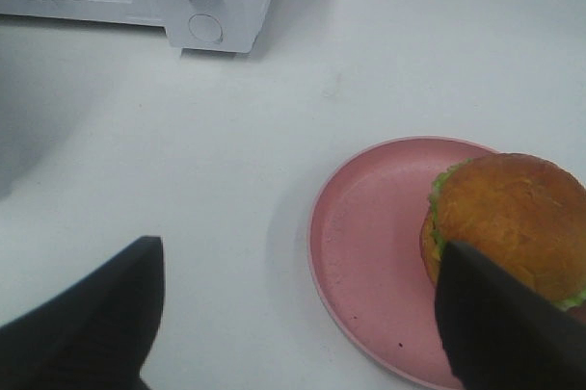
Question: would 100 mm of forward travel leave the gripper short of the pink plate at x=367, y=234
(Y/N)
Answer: Y

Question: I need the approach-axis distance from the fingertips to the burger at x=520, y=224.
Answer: 13.3 cm

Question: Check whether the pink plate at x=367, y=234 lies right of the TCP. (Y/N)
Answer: Y

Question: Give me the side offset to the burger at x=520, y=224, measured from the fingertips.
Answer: right: 11.4 cm

